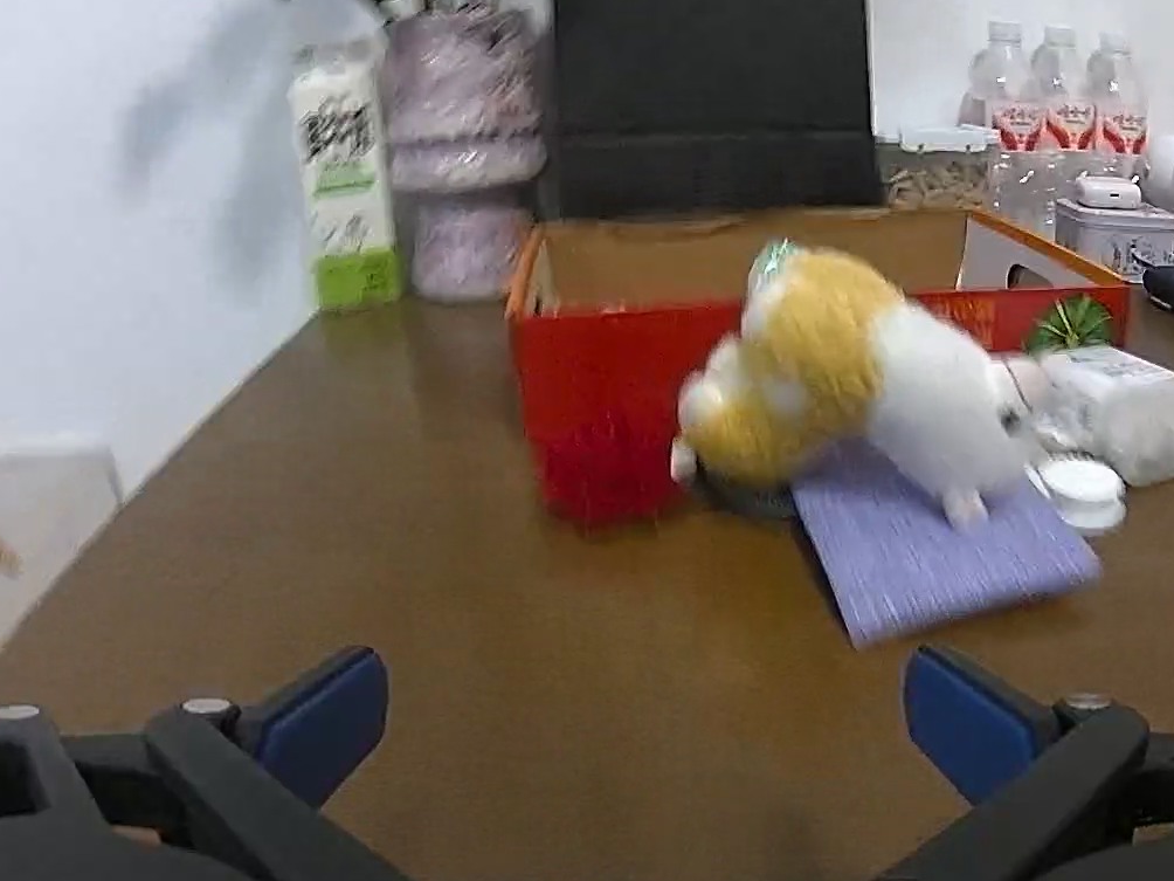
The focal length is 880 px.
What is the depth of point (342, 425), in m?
0.484
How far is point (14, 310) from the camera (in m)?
0.820
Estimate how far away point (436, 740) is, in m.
0.251
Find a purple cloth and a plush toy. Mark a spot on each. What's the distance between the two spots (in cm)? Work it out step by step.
Purple cloth: pixel (904, 572), depth ≈ 29.5 cm
Plush toy: pixel (833, 356), depth ≈ 29.3 cm
Offset in the image plane ≈ 8.0 cm
Depth offset = 29.5 - 29.3 = 0.2 cm
Straight-line distance = √(offset in the image plane² + depth offset²) = √(8.0² + 0.2²) = 8.0 cm
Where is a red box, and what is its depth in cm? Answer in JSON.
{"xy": [606, 440], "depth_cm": 37.4}
